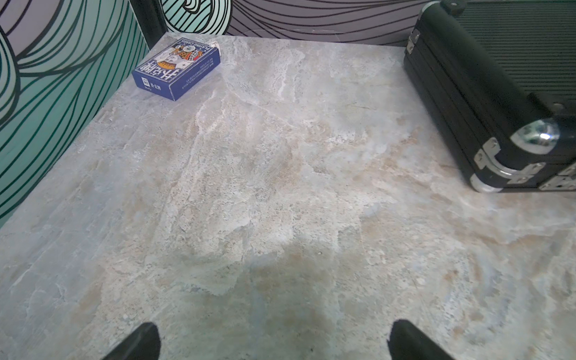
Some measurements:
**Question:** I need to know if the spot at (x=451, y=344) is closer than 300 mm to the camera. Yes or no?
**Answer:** Yes

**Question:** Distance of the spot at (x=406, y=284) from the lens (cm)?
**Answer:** 15.8 cm

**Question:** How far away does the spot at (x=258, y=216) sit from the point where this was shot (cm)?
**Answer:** 18.6 cm

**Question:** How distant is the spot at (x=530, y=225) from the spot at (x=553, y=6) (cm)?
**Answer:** 24.8 cm

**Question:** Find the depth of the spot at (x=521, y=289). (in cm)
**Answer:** 15.9 cm

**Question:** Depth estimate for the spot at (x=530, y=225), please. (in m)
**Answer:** 0.187 m

